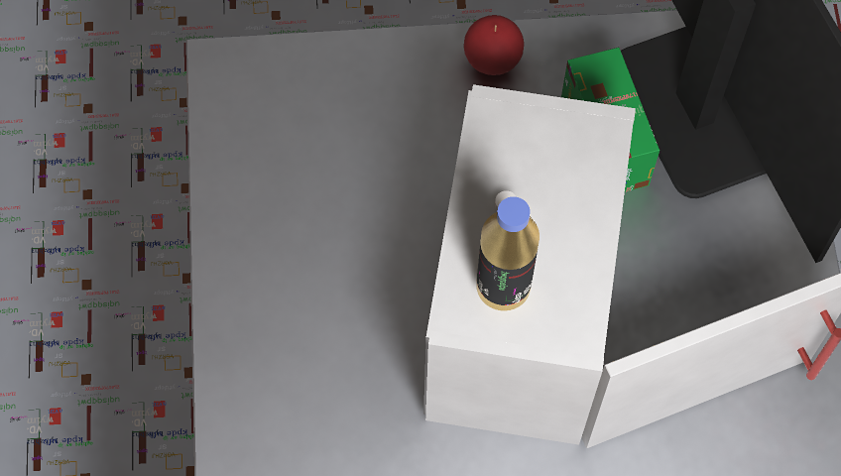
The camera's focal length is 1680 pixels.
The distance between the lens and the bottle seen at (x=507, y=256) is 1.6 m.
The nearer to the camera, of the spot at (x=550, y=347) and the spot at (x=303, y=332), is the spot at (x=550, y=347).
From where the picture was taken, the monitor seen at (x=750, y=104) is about 1.9 m away.
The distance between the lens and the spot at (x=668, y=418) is 1.9 m.
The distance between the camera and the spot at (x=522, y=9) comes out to 3.0 m.
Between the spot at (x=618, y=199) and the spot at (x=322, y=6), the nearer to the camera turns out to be the spot at (x=618, y=199).
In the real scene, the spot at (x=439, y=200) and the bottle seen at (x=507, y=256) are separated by 0.4 m, point to point.
